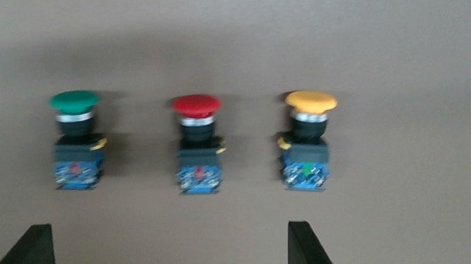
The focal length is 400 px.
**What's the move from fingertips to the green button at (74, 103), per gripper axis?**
8.6 centimeters to the left / 2.7 centimeters up / 16.0 centimeters forward

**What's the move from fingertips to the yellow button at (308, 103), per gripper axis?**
10.1 centimeters to the right / 2.7 centimeters up / 15.7 centimeters forward

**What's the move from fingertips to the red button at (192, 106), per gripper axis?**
0.9 centimeters to the right / 2.4 centimeters up / 16.1 centimeters forward

